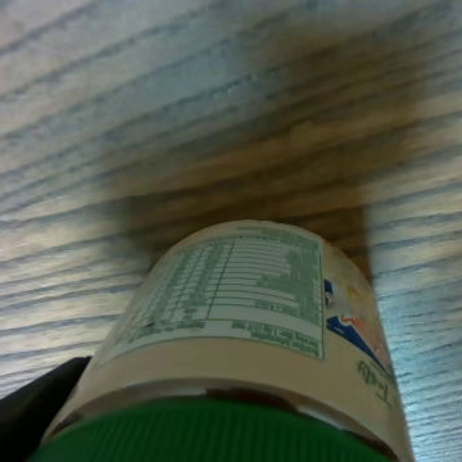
Query: pointing at the cream label @ (247, 303): required horizontal and vertical move
[millimetres]
Result: 7 millimetres to the left, then 27 millimetres up
